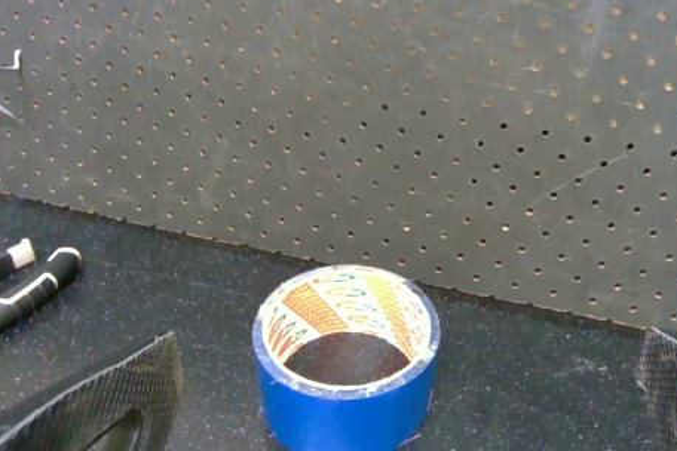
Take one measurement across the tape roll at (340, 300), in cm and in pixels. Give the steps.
Actual span ~ 8.1 cm
Edge pixels: (256, 358), (435, 358)
Apparent span = 435 - 256 = 179 px
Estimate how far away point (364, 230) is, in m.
0.342
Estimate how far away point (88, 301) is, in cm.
30.3
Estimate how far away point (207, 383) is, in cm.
26.0
